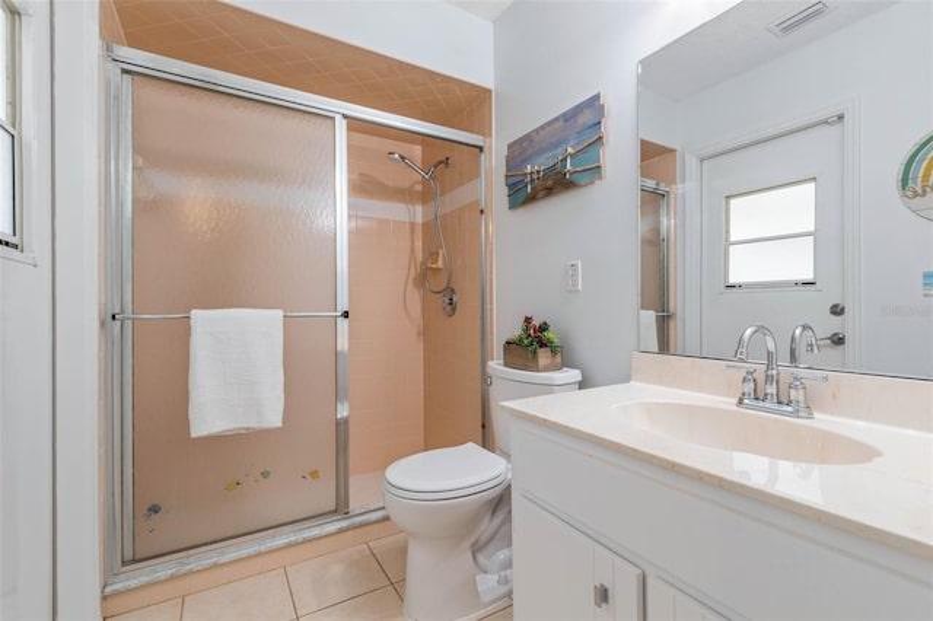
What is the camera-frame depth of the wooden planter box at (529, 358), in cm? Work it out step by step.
Opposite edges: (502, 355), (562, 361)
Actual size parallel to the image plane ~ 22.3 cm
Size in pixels = sqrt((562 - 502)**2 + (361 - 355)**2) = 60 px
Focal length ~ 410 px
Distance from the camera = focal length * actual size / size in pixels = 410 * 22.3 / 60 = 152.4 cm
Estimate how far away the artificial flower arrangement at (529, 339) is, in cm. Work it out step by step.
Opposite edges: (503, 346), (561, 346)
Actual size parallel to the image plane ~ 22.1 cm
Size in pixels = 561 - 503 = 58 px
Distance from the camera = focal length * actual size / size in pixels = 410 * 22.1 / 58 = 156.2 cm
